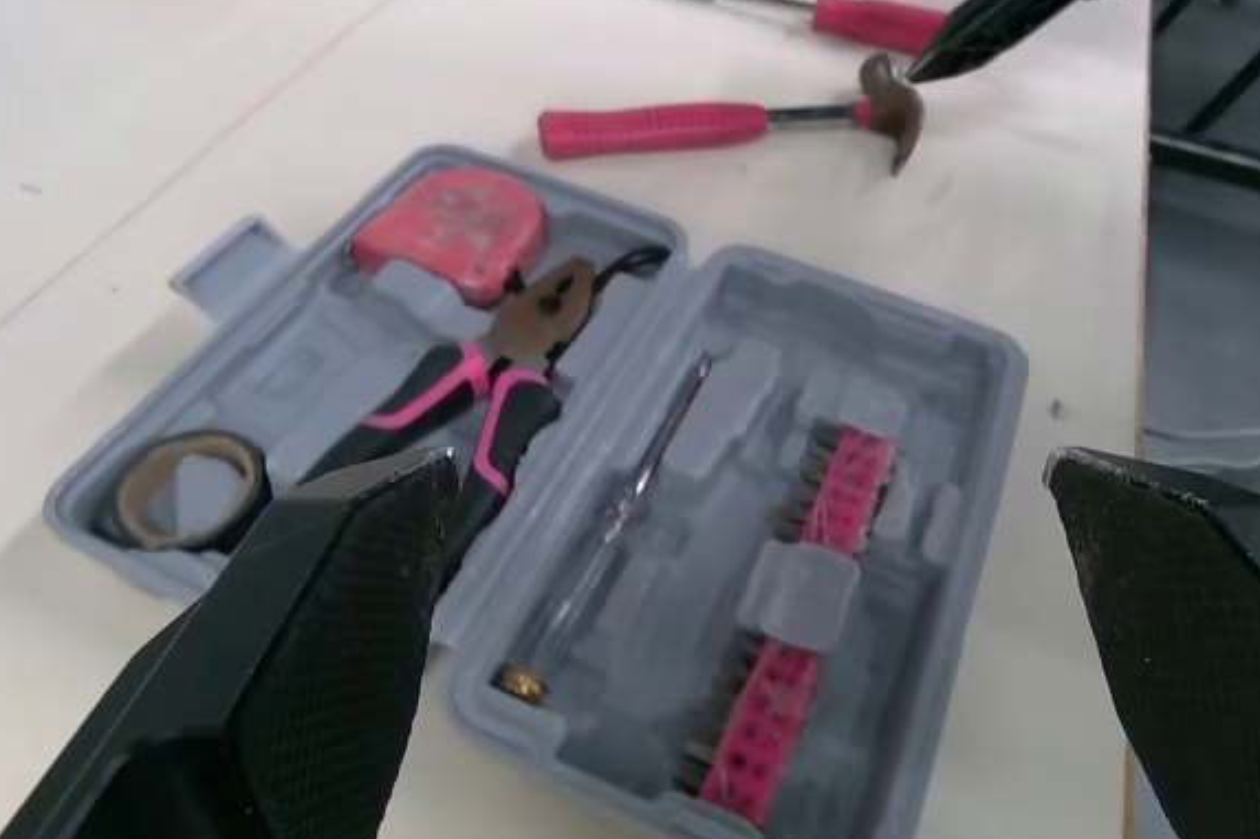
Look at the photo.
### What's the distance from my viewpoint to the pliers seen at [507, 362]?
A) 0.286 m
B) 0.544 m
A

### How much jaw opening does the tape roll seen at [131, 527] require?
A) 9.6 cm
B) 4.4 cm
B

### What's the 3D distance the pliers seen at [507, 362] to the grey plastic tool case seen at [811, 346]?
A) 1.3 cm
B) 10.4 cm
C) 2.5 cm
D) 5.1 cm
B

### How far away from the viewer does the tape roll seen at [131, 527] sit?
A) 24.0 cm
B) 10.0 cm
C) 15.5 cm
A

